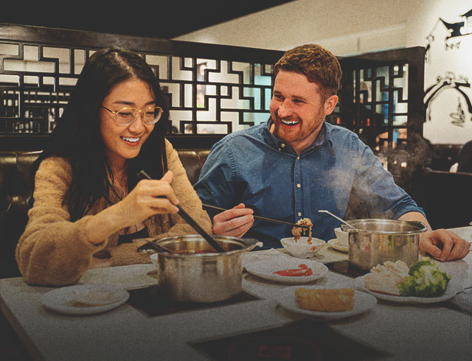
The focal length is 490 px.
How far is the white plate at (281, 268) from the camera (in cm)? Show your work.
Endpoints: (244, 267), (328, 271)
True size ≈ 24.5 cm
Size in pixels = √((328 − 244)² + (271 − 267)²) = 84 px
Depth = focal length × true size / size in pixels = 490 × 24.5 / 84 = 142.9 cm
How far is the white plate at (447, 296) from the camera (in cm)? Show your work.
Endpoints: (355, 287), (465, 288)
True size ≈ 26.3 cm
Size in pixels = √((465 − 355)² + (288 − 287)²) = 110 px
Depth = focal length × true size / size in pixels = 490 × 26.3 / 110 = 117.2 cm
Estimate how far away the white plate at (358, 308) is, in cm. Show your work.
Endpoints: (277, 296), (375, 306)
True size ≈ 22.4 cm
Size in pixels = √((375 − 277)² + (306 − 296)²) = 99 px
Depth = focal length × true size / size in pixels = 490 × 22.4 / 99 = 110.9 cm
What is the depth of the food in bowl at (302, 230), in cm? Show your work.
Endpoints: (308, 218), (308, 244)
True size ≈ 10.1 cm
Size in pixels = 244 − 218 = 26 px
Depth = focal length × true size / size in pixels = 490 × 10.1 / 26 = 190.3 cm
